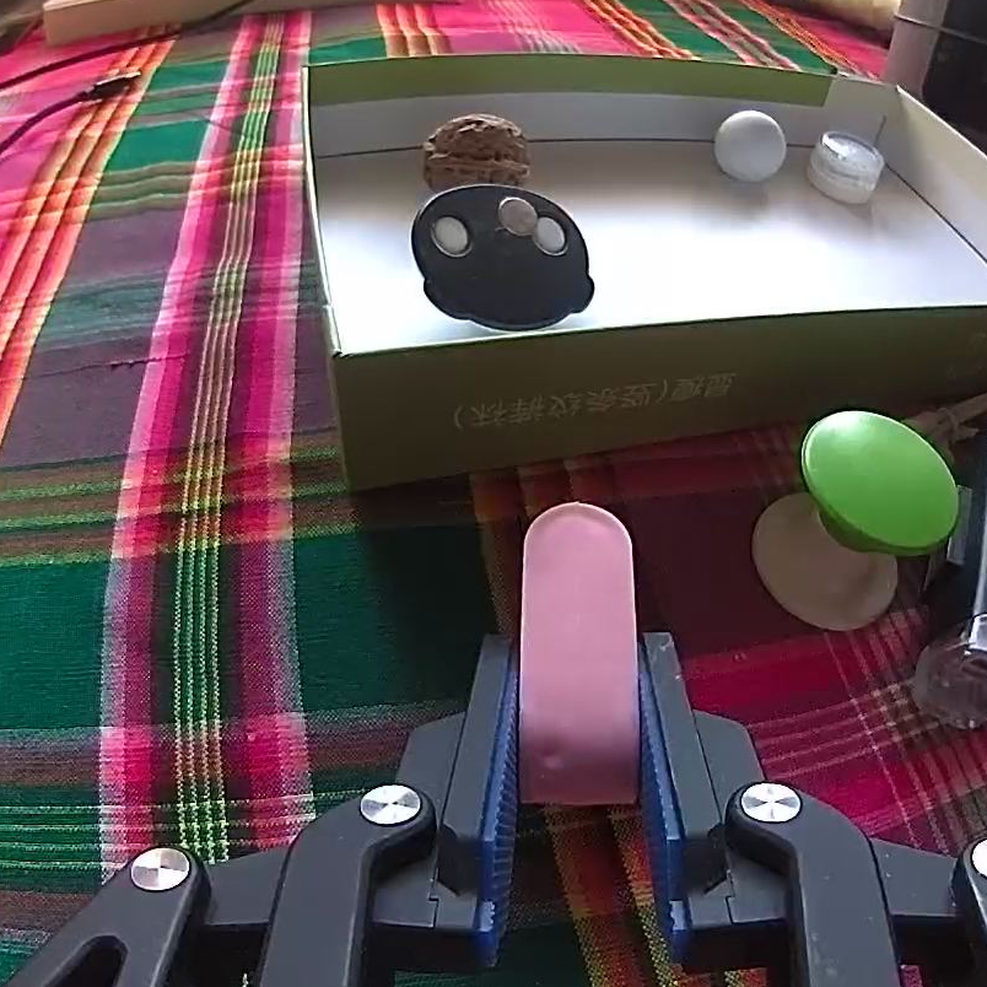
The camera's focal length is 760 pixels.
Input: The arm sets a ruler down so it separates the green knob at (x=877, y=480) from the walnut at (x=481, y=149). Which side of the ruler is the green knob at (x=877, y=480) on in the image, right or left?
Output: right
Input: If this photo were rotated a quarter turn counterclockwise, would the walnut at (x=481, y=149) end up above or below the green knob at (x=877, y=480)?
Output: below
